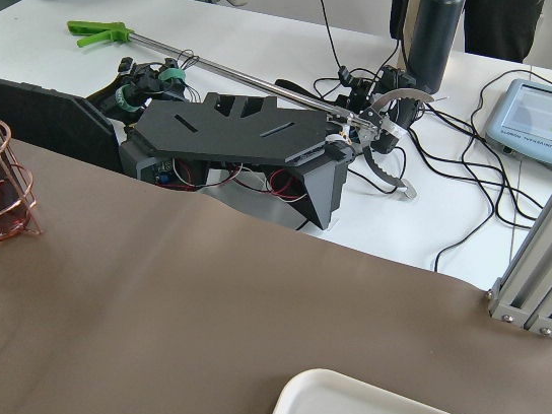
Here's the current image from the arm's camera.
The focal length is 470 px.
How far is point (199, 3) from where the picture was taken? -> 1.166m
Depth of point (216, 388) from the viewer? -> 0.390m
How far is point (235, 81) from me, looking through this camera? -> 0.892m
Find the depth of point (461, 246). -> 0.628m
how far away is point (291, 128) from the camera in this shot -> 0.599m
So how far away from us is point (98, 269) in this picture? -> 0.475m
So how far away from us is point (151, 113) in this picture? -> 0.625m
